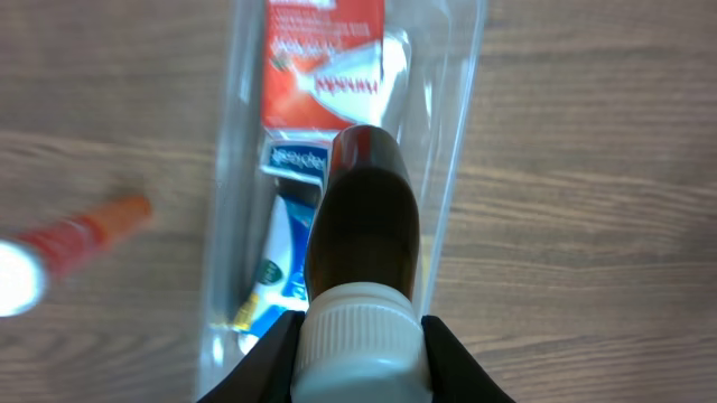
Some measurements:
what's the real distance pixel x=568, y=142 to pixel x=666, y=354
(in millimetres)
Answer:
270
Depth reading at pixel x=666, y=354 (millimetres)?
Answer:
392
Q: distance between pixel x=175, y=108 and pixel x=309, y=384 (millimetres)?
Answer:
265
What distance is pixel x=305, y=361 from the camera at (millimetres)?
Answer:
75
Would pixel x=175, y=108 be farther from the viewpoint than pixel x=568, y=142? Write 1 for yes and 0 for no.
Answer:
0
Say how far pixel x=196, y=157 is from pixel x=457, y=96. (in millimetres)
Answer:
218
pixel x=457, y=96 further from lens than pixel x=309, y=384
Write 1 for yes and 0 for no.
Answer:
1
